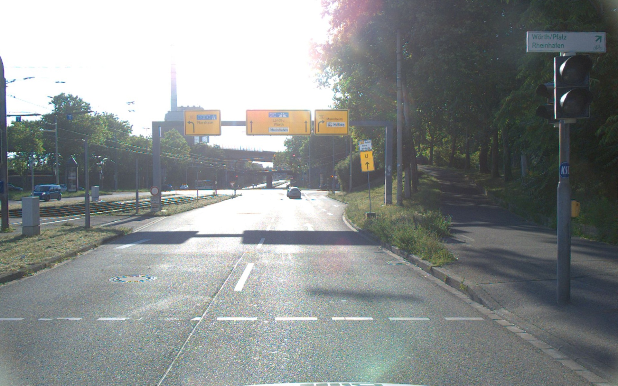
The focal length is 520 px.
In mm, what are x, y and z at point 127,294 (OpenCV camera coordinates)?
(-2697, 1444, 7507)

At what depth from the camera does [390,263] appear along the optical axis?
1100 cm

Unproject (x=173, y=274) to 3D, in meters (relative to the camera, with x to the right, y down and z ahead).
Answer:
(-2.52, 1.45, 9.31)

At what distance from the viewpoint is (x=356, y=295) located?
25.0 feet

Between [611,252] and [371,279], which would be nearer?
[371,279]

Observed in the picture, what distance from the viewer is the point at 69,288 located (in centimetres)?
798

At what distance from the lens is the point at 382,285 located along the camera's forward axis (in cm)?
840

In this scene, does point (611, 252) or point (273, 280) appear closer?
point (273, 280)

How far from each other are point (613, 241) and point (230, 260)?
8.77m

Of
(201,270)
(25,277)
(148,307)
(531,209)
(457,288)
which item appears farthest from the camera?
(531,209)

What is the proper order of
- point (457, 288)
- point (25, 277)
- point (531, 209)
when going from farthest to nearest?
point (531, 209) → point (25, 277) → point (457, 288)

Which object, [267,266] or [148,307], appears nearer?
[148,307]

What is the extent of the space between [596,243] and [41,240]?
1448cm

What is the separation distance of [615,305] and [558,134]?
10550mm

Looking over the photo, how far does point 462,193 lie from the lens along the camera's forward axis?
42255 mm

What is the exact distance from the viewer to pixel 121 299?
7190 millimetres

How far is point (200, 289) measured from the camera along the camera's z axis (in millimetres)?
7997

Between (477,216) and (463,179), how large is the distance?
40.3 meters

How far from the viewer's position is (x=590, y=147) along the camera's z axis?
53.6ft

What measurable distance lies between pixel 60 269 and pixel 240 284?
3.80m

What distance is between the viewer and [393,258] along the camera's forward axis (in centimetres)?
1190

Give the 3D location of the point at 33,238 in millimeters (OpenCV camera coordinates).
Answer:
(-8489, 1396, 15707)

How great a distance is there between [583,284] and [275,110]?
29.7 metres
